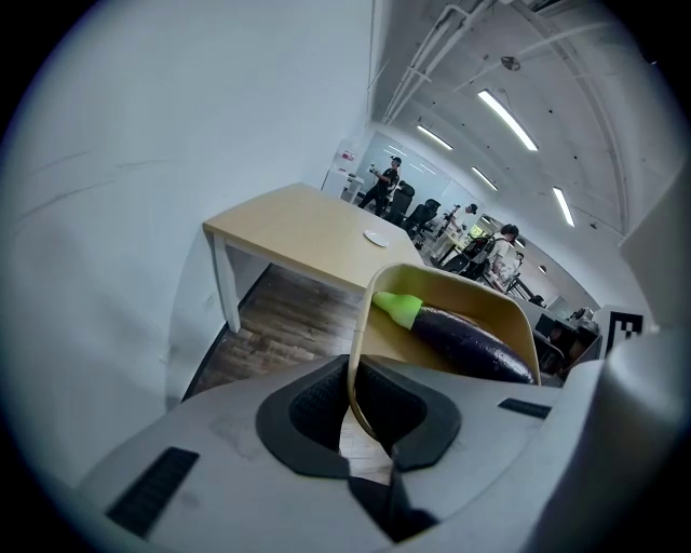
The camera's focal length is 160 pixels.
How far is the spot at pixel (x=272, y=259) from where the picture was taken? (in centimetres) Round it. 48 cm, roughly.
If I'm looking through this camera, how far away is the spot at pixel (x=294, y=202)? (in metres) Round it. About 0.82 m from the camera.
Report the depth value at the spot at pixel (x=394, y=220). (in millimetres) Its depth is about 2508 mm.
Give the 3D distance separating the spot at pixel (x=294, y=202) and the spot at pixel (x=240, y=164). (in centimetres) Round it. Just about 37 cm.
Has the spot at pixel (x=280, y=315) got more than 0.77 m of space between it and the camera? Yes
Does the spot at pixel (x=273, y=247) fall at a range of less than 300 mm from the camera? No
